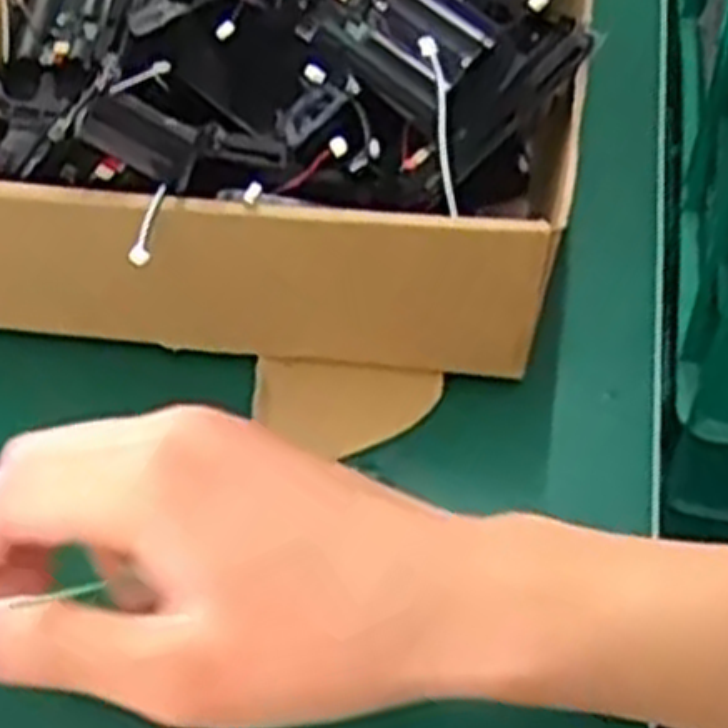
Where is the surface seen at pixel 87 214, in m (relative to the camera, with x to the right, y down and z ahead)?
(-0.085, -0.046, 0.389)

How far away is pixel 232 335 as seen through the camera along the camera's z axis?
0.434 metres

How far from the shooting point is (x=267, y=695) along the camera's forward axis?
0.287 meters

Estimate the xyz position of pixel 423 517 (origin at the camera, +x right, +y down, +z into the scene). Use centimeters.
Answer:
(1.5, 3.9, 31.8)

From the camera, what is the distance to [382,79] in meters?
0.443

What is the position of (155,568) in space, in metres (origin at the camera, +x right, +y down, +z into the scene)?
(-0.048, 0.048, 0.290)

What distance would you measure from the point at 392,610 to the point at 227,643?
0.129 ft

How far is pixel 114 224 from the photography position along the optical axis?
391mm

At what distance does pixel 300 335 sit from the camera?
429 mm

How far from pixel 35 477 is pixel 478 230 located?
15.3 cm

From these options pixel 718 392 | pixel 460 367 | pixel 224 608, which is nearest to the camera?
pixel 224 608

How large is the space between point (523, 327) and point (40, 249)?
0.517ft

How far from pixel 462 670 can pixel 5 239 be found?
0.207 meters

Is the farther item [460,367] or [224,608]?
[460,367]

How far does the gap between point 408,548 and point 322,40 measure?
0.222 meters

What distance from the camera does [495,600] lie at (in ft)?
0.996

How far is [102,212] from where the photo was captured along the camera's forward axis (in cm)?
38.8

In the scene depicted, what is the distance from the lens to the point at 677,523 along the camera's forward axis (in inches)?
23.14

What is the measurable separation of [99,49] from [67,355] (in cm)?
11.2

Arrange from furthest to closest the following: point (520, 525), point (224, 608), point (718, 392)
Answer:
1. point (718, 392)
2. point (520, 525)
3. point (224, 608)

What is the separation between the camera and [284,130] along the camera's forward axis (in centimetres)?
44.3

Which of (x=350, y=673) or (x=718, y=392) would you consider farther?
(x=718, y=392)

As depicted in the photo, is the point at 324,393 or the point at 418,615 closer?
the point at 418,615
